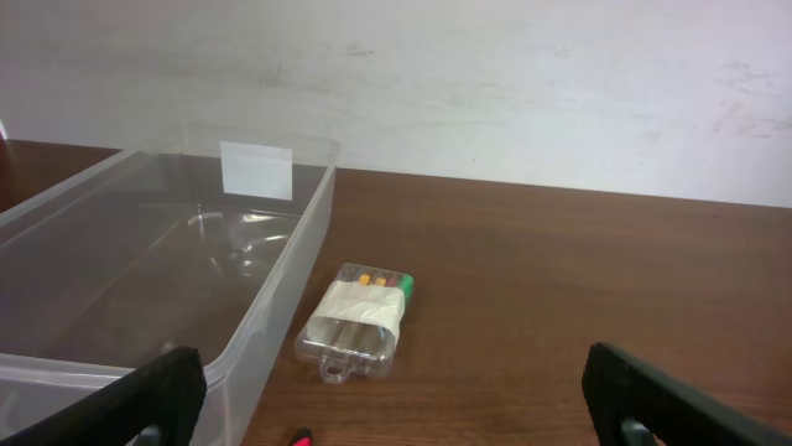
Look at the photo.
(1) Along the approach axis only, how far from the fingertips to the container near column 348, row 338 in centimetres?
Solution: approximately 17.6 cm
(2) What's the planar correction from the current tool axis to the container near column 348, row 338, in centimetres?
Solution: left by 3.9 cm and down by 15.0 cm
